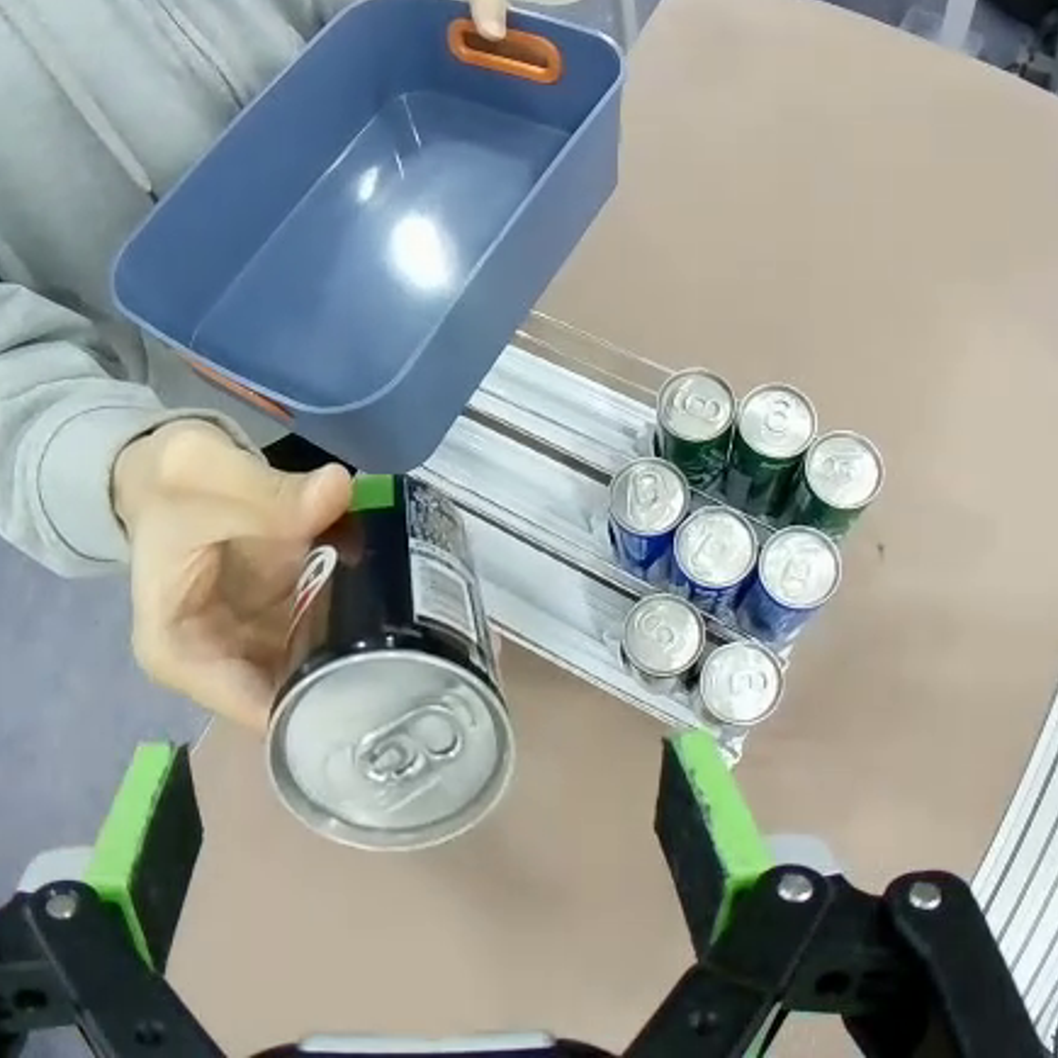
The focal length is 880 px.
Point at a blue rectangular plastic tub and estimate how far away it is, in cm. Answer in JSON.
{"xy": [368, 232], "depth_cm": 54.2}
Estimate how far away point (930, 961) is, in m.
0.078
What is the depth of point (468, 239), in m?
0.521
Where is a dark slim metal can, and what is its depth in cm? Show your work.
Pixel: (694, 400)
Edge pixels: (657, 428), (730, 428)
Apparent span = 730 - 657 = 73 px
True span ≈ 4.8 cm
Distance from the camera = focal length × true span / apparent span = 880 × 4.8 / 73 = 57.9 cm
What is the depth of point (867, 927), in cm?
9.1
